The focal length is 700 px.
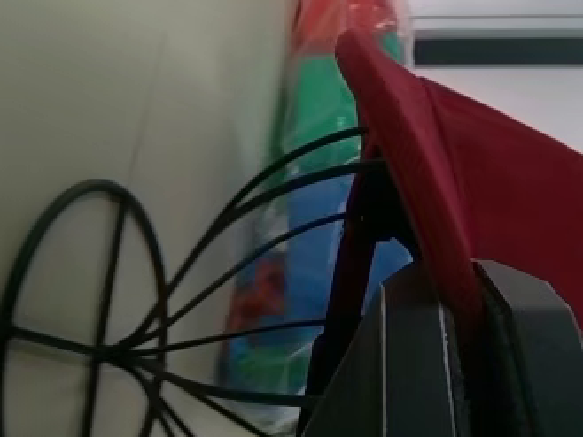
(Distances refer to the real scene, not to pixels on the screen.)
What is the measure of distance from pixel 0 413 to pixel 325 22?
0.384 metres

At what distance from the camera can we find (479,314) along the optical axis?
0.078 meters

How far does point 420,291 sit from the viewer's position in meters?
0.079

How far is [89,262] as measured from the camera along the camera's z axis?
0.267 metres

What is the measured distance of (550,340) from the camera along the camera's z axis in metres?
0.069

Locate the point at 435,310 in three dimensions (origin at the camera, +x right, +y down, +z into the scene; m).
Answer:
(0.015, 0.010, 0.075)

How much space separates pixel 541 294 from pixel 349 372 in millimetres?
24

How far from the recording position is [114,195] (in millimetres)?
282

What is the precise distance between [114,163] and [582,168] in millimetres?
184

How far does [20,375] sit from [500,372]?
0.192 metres

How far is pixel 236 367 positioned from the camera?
16.04 inches

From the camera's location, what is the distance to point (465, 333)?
7.7 cm

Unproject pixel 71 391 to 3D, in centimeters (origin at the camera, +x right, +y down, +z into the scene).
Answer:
(-7.9, 6.2, 25.4)

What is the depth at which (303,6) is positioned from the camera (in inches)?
21.73

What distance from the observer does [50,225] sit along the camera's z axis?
23.8 cm

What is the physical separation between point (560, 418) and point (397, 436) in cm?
1.5

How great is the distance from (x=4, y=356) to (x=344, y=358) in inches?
6.82

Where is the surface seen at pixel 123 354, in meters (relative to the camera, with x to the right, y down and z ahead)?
(-0.066, 0.054, 0.281)
